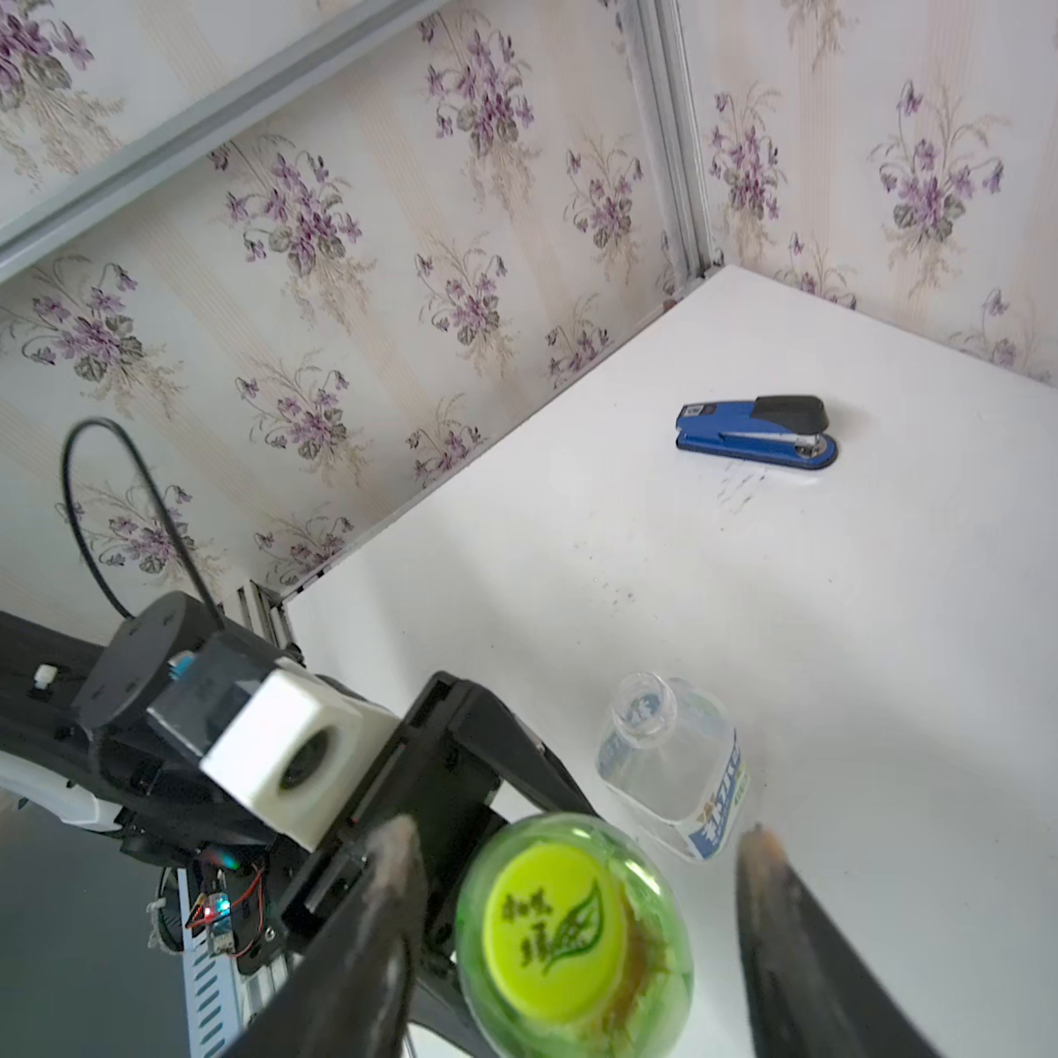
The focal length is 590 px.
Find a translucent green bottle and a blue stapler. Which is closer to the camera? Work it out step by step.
Translucent green bottle: pixel (570, 927), depth ≈ 11.6 cm
Blue stapler: pixel (770, 428), depth ≈ 55.4 cm
Compare the depths: 11.6 < 55.4
Answer: translucent green bottle
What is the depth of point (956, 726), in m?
0.398
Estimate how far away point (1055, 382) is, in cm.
54.6
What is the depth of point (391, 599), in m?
0.646
